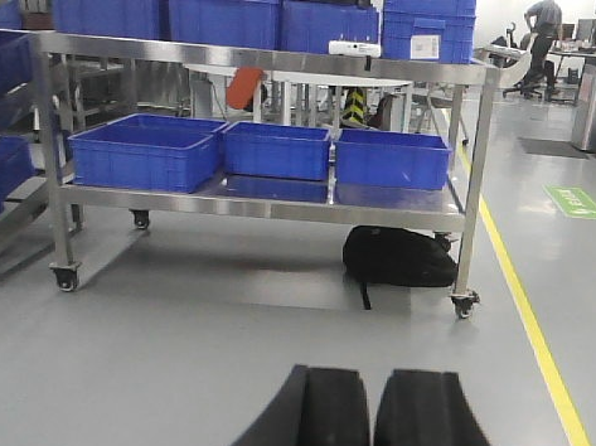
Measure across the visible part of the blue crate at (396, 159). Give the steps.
True size ~ 41.0 cm
Edges: (337, 155), (447, 164)
Size in pixels = sqrt((447 - 337)**2 + (164 - 155)**2) = 110 px
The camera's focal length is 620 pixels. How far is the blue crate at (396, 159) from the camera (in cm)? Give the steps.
Distance from the camera = focal length * true size / size in pixels = 620 * 41.0 / 110 = 231.1 cm
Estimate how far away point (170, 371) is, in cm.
176.4
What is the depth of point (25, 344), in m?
1.831
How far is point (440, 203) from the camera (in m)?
2.174
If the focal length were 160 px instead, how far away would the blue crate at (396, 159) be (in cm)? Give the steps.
Distance from the camera = focal length * true size / size in pixels = 160 * 41.0 / 110 = 59.6 cm
